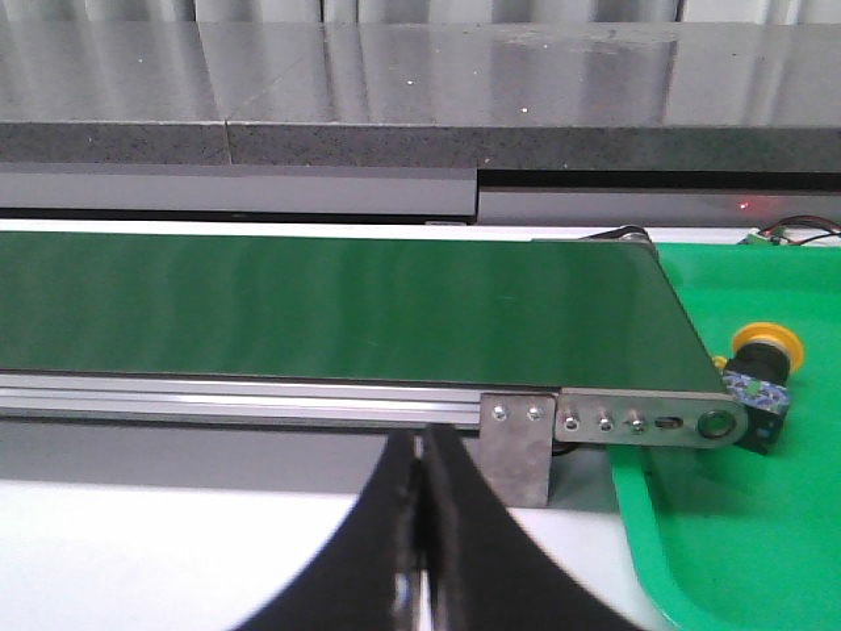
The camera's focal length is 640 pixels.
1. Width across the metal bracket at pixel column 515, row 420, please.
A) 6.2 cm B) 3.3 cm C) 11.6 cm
B
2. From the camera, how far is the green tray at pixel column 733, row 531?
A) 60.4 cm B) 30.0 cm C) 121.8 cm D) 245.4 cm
B
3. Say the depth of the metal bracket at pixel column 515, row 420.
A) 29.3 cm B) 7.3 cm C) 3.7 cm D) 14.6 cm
A
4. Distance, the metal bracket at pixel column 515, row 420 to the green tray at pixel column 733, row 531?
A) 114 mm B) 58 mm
A
